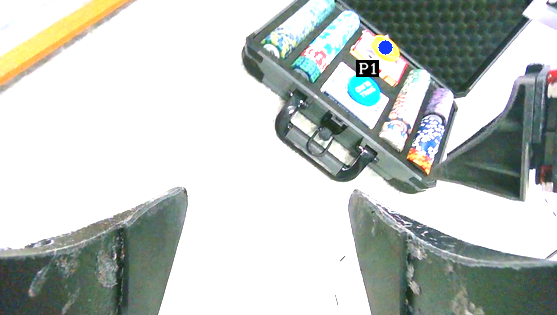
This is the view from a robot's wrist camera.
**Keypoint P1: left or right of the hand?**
right

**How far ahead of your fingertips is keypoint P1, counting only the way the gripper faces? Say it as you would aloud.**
thirty-four centimetres

